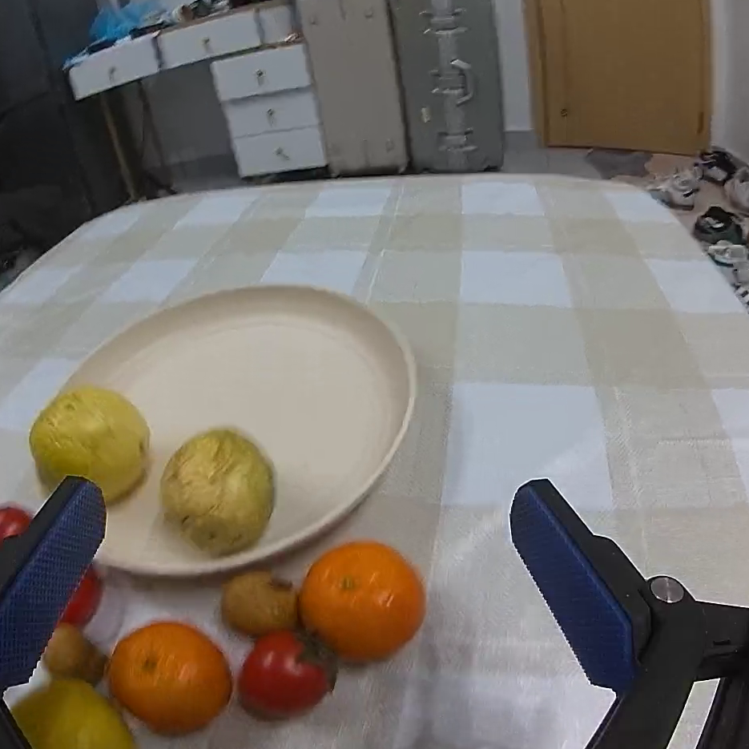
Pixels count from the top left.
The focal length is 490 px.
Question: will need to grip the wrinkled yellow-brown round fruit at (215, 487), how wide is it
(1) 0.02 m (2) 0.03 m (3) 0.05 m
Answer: (3)

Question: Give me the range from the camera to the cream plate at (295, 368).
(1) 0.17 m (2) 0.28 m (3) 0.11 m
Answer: (2)

